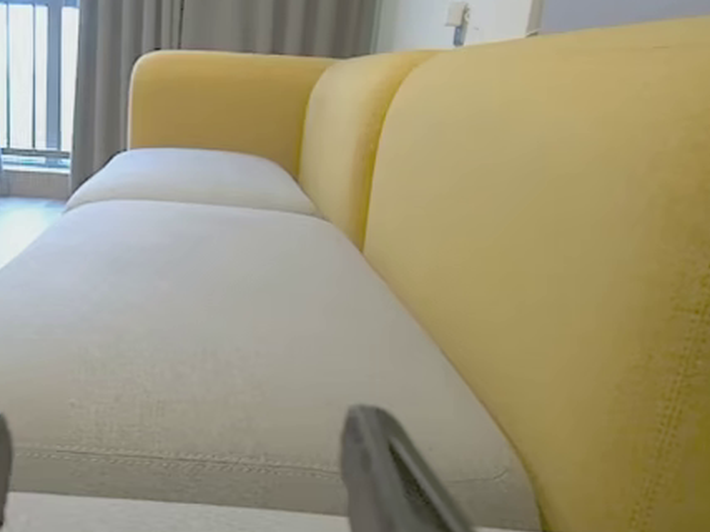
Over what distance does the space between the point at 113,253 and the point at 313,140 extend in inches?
56.05

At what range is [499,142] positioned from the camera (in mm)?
965

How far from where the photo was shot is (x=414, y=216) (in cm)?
127.0

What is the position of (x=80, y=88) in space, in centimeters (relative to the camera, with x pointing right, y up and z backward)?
(-120.4, 79.4, -357.2)

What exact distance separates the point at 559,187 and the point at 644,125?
12.0 cm

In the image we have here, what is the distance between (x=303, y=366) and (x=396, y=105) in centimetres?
95.0

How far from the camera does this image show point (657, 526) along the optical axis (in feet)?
2.003

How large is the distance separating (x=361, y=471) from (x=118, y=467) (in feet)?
1.687

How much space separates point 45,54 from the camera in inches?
144.13

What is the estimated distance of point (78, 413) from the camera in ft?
1.950

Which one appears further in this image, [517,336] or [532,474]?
[517,336]

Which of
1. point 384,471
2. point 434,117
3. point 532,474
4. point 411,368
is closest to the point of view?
point 384,471

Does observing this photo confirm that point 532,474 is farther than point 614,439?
Yes

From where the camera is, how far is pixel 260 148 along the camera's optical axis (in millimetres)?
2828

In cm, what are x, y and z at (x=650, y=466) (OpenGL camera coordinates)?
(20.1, -14.0, -61.1)

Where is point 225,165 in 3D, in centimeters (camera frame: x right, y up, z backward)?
(-35.4, 27.6, -226.5)

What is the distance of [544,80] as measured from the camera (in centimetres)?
89.9

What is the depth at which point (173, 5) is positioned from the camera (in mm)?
3573

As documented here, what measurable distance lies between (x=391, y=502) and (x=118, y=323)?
2.346ft

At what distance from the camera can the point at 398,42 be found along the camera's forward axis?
3.167 m

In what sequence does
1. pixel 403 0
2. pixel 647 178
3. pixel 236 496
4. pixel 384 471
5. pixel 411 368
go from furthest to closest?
pixel 403 0 > pixel 411 368 > pixel 647 178 > pixel 236 496 > pixel 384 471

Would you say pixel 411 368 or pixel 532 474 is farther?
pixel 411 368

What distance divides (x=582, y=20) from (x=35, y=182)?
2735 mm
